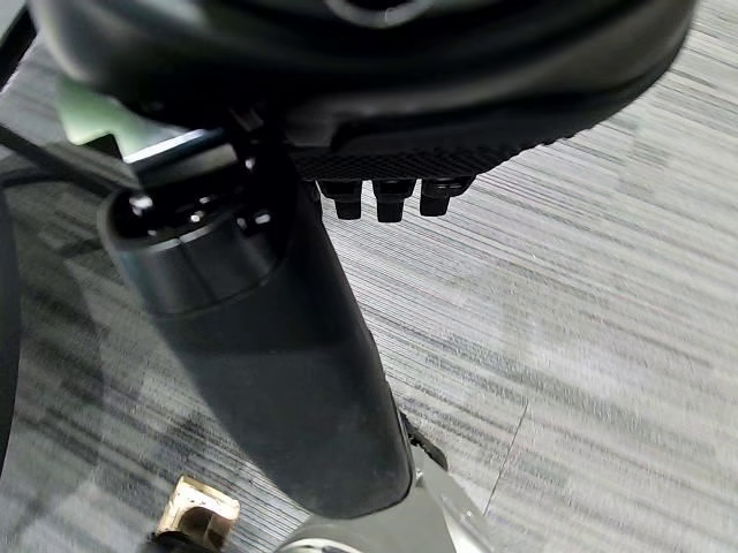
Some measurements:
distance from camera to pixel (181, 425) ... 62.6 cm
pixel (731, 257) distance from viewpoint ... 61.1 cm
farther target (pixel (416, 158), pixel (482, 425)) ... Pixel (482, 425)
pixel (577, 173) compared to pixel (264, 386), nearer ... Pixel (264, 386)
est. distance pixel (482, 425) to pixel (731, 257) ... 53.7 cm
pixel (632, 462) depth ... 56.0 cm
